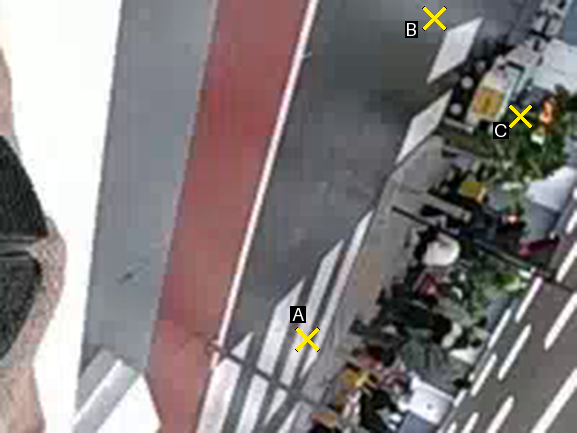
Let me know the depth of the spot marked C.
9.36 m
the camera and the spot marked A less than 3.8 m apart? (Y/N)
N
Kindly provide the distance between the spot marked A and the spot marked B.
3.29 m
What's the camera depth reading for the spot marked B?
5.61 m
